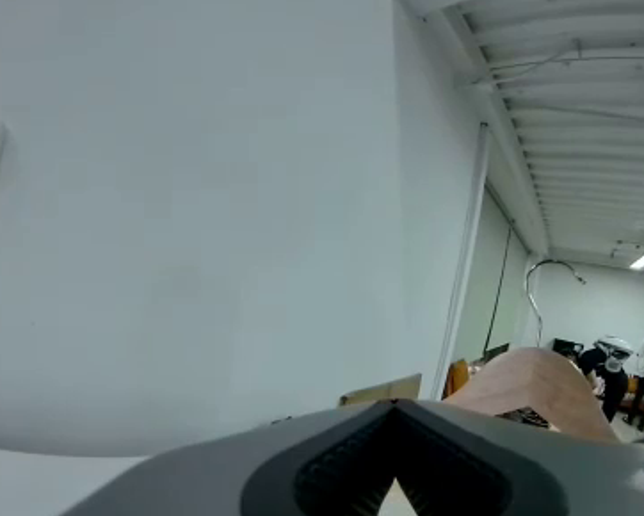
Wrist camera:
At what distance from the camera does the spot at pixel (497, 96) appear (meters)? approximately 1.35 metres
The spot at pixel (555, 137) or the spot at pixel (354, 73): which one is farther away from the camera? the spot at pixel (555, 137)
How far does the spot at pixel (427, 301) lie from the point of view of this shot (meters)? approximately 1.30 metres
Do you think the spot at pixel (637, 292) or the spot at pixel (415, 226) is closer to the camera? the spot at pixel (415, 226)
